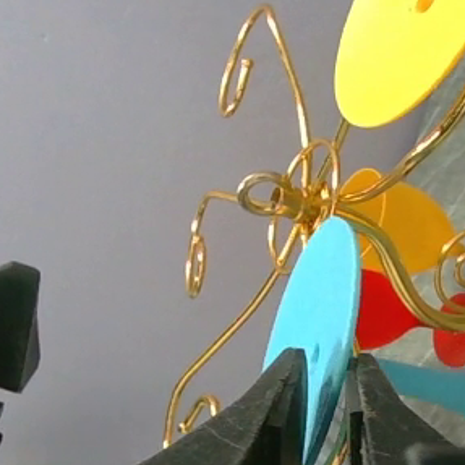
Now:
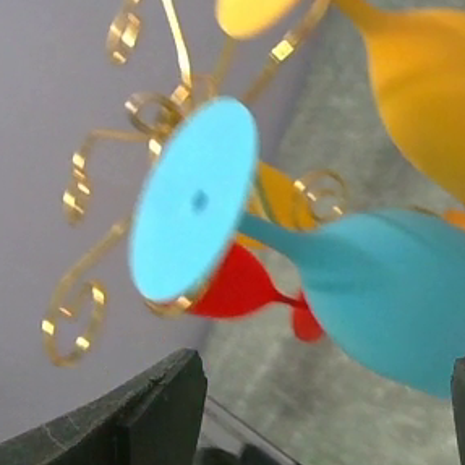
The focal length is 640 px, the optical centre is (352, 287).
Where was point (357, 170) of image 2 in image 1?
out of view
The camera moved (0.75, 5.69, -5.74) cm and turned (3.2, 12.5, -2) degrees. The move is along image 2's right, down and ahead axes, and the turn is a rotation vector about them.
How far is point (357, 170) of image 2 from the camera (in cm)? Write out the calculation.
Same point in image 1: out of view, so can't triangulate
Depth by eye ≈ 71.8 cm
